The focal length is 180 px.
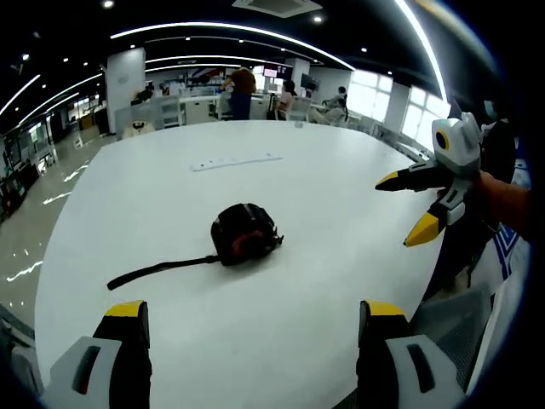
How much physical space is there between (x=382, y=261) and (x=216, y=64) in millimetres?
6792

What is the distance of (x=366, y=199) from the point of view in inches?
18.24

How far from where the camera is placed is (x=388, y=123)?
3.796 metres

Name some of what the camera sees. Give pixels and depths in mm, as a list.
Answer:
- tape measure (245, 234): 229 mm

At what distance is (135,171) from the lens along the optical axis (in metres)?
0.447

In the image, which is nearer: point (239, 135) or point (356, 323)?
point (356, 323)

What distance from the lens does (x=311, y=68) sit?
5346 mm

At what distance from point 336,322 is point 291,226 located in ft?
0.639

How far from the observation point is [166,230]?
0.297m

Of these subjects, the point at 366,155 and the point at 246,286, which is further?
the point at 366,155

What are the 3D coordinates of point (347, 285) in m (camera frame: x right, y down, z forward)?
(0.137, 0.111, 0.252)

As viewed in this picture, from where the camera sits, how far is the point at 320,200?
423 mm

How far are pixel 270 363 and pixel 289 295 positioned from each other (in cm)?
10.1

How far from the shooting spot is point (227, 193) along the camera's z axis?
401 mm

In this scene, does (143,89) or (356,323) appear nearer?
(356,323)

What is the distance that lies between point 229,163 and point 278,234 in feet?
1.003

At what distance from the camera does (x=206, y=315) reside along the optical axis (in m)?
0.200

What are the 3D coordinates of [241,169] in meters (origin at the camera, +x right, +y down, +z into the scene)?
(-0.059, -0.131, 0.496)
